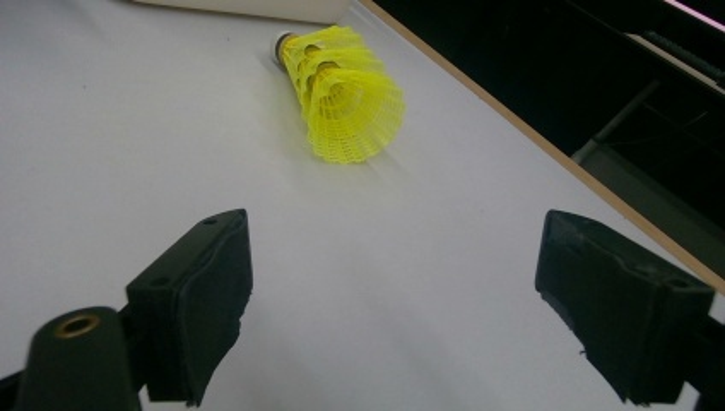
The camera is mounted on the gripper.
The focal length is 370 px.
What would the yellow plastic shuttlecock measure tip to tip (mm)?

About 93 mm

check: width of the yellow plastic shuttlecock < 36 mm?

No

